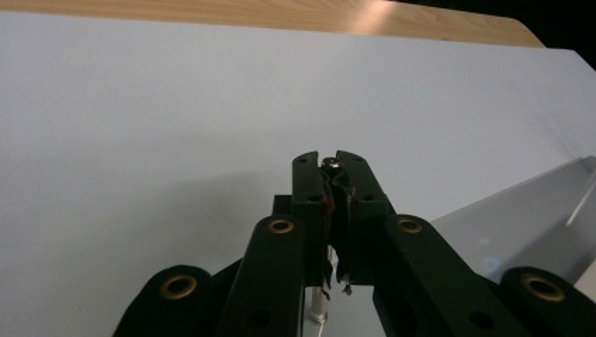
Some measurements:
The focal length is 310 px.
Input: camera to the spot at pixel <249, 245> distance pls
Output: 2.7 inches
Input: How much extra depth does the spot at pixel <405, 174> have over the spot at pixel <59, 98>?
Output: 2.2 inches
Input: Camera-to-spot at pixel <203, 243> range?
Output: 5.0 inches
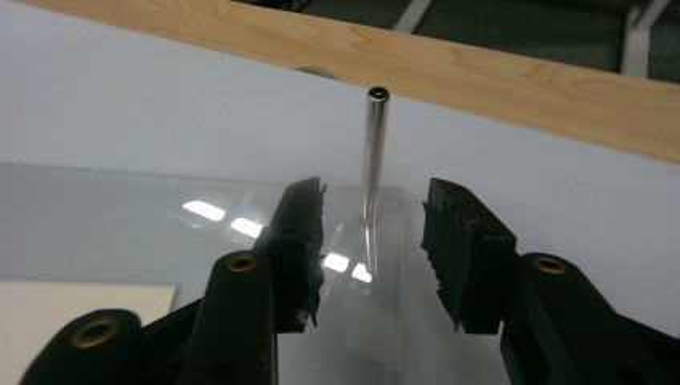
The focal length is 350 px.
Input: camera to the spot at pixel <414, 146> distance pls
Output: 6.9 inches
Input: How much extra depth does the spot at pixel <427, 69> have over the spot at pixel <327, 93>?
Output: 1.5 inches
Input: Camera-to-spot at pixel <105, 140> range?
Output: 7.4 inches
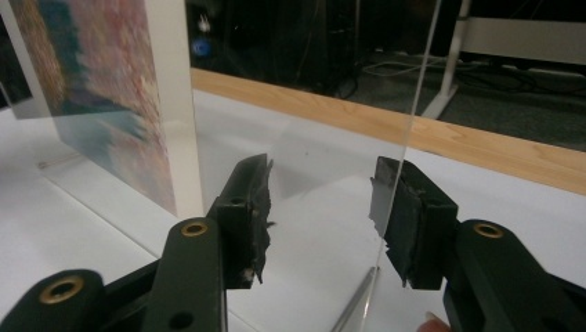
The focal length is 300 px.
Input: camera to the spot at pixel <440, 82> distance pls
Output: 66.1 inches
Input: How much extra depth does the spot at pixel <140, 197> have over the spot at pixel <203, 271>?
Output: 8.2 inches
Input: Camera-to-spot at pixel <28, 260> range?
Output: 8.8 inches
